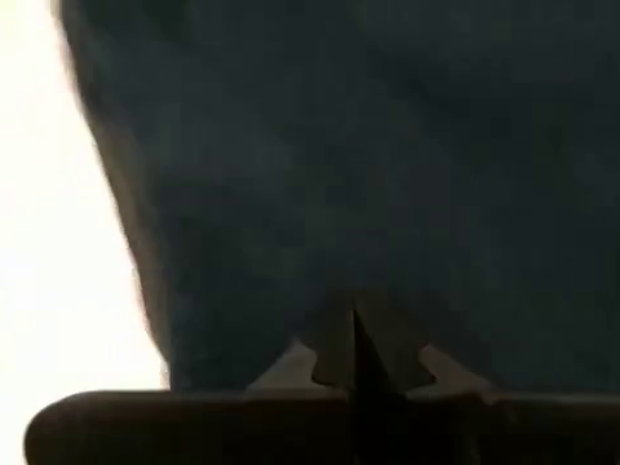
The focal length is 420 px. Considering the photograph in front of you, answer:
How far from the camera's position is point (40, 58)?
10.88 inches

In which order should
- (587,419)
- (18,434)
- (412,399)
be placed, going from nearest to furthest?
(587,419)
(412,399)
(18,434)

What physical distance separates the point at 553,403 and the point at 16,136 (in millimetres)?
315

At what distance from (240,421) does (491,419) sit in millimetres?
22

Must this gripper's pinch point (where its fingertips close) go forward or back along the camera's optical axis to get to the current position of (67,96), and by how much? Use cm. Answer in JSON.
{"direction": "forward", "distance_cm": 15.3}

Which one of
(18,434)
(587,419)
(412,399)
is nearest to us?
(587,419)

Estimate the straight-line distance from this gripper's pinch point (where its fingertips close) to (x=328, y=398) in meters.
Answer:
0.074

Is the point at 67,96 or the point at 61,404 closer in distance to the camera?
the point at 61,404

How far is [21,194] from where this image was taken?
9.72 inches

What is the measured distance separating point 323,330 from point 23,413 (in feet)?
0.659

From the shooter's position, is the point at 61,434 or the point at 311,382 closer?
the point at 61,434

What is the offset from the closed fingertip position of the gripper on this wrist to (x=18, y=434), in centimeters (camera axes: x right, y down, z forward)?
(-15.0, 7.8, 8.9)

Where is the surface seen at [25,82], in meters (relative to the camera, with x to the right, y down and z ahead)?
(-0.188, -0.099, 0.273)

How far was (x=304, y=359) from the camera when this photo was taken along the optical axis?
66 millimetres

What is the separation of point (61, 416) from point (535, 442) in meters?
0.040

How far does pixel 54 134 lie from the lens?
25.5cm

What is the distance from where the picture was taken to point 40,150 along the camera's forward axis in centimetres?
25.4

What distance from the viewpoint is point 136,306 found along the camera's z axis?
8.18 inches

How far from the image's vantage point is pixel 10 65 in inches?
11.03

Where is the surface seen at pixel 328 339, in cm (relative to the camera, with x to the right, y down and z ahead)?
(0.3, 1.9, 7.4)

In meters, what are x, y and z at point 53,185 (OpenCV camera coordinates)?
(-0.151, -0.028, 0.244)

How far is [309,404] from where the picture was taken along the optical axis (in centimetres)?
3.5

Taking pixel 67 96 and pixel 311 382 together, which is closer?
pixel 311 382

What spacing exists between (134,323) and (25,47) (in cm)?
21.7

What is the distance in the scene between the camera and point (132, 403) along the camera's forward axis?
3.5 centimetres

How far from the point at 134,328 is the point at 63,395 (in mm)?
47
